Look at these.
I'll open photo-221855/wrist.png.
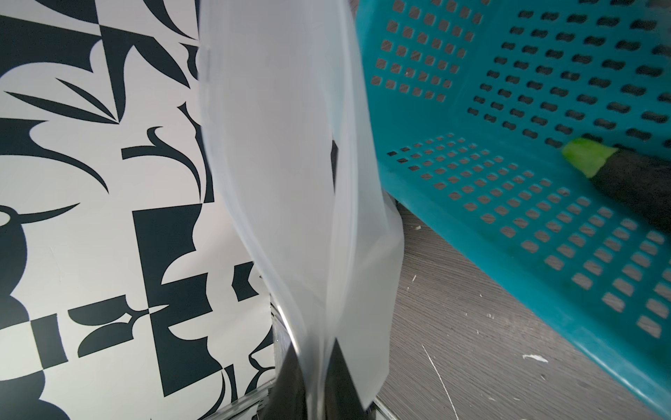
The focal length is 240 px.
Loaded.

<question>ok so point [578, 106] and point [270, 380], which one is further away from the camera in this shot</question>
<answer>Point [270, 380]</answer>
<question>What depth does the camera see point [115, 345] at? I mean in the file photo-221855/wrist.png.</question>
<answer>50.3 cm</answer>
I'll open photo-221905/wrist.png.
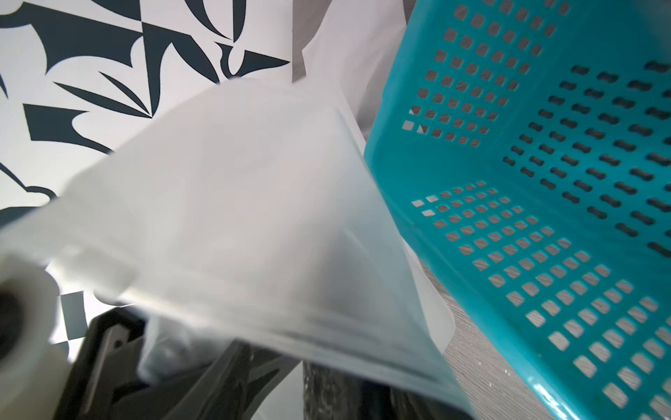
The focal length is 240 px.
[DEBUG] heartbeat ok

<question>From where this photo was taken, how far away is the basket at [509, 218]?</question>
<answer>16.3 cm</answer>
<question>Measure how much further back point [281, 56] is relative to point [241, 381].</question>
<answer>48.7 cm</answer>
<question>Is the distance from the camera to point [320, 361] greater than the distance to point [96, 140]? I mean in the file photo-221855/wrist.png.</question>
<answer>No</answer>
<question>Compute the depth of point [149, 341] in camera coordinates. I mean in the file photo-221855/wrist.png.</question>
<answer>53.8 cm</answer>
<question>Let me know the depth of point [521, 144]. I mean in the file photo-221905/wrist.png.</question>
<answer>18.1 cm</answer>
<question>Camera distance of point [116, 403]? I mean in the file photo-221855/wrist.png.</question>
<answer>51.4 cm</answer>
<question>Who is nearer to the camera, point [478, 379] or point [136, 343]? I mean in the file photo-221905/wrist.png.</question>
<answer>Point [136, 343]</answer>
